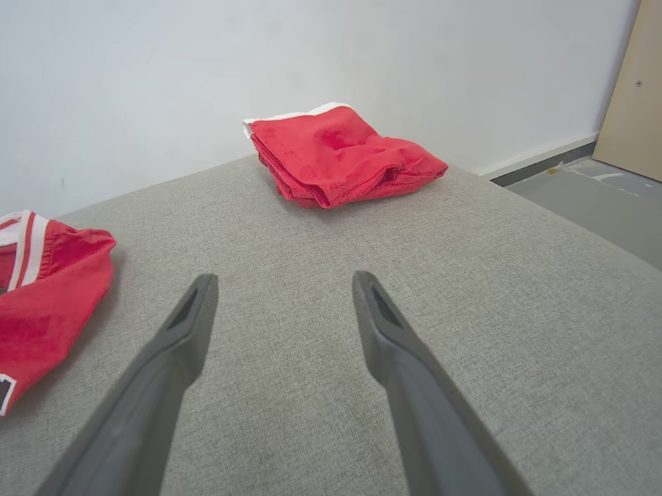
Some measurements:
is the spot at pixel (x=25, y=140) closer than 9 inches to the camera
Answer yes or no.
No.
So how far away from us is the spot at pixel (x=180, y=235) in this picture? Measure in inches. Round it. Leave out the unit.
11
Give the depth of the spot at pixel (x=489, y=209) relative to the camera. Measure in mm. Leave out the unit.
286
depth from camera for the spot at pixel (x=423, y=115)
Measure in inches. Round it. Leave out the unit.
28
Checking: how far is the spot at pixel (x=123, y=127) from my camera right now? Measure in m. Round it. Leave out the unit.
0.51
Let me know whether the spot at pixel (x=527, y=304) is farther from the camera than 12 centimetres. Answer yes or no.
Yes.
